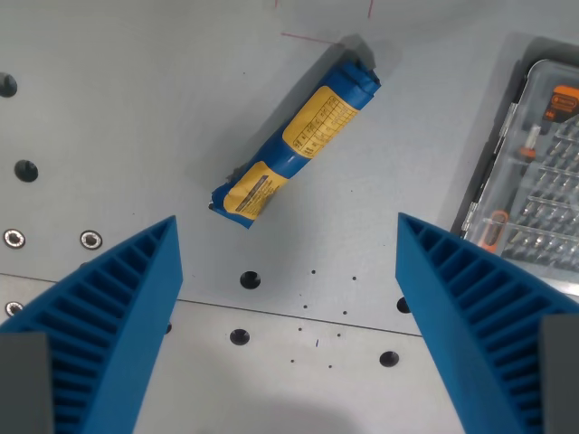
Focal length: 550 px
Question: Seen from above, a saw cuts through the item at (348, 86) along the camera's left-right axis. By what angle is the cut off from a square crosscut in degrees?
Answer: 43°.

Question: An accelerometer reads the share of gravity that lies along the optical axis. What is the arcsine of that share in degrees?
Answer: 65°.

